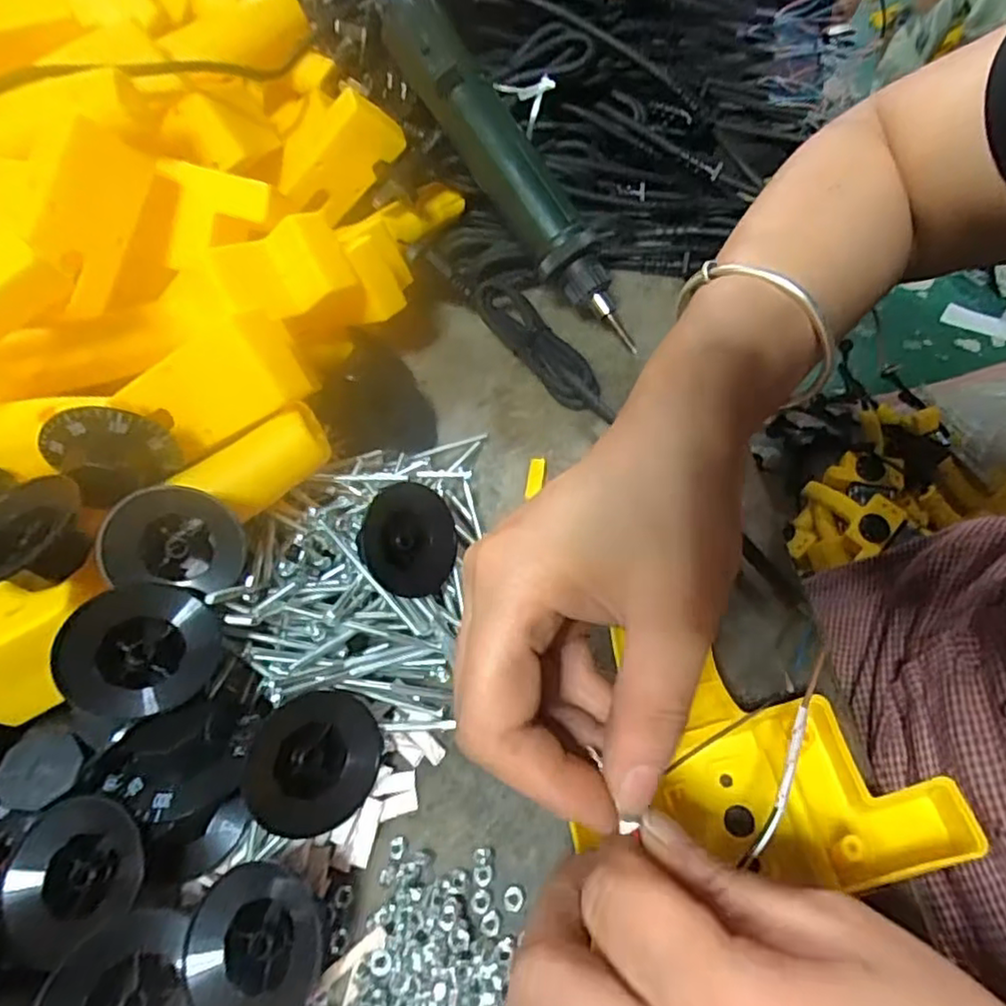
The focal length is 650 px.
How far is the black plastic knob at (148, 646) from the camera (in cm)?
23.4
